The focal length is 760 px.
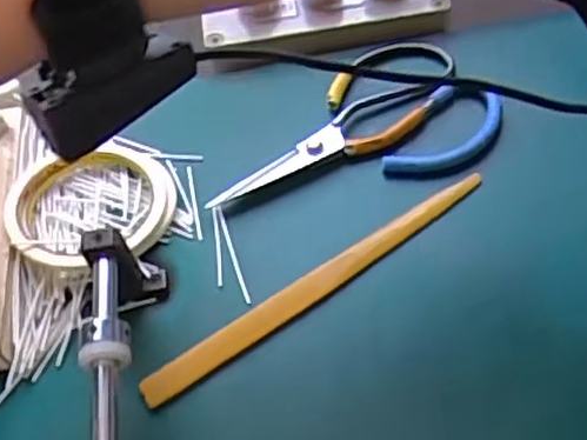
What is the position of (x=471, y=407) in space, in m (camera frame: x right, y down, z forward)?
(0.104, 0.109, 0.436)

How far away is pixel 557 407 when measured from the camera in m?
0.438

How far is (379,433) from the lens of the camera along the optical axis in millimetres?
430

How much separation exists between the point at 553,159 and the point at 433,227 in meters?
0.085

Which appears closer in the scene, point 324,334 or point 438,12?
point 324,334

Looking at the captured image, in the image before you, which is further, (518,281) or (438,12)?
(438,12)

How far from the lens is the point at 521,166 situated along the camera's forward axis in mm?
453

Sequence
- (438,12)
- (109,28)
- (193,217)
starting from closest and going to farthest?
(109,28), (193,217), (438,12)

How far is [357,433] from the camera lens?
1.402ft

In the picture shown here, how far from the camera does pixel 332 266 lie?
0.427m

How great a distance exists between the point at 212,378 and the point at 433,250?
146 millimetres

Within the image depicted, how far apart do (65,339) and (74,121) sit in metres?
0.155

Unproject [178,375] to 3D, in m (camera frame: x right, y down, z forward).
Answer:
(-0.060, 0.082, 0.400)

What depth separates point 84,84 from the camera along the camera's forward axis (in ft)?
0.989

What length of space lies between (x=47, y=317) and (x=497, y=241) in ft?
0.856

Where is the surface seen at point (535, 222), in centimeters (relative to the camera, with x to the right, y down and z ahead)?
(14.4, 0.2, 44.5)

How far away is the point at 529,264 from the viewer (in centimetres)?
44.5

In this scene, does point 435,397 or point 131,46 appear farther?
point 435,397

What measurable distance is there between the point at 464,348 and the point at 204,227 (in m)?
0.169

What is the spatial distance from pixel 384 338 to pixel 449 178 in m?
0.108

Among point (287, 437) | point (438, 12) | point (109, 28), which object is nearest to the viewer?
point (109, 28)

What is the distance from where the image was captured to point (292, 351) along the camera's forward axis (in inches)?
16.36

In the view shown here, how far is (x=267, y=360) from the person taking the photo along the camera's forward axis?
412mm
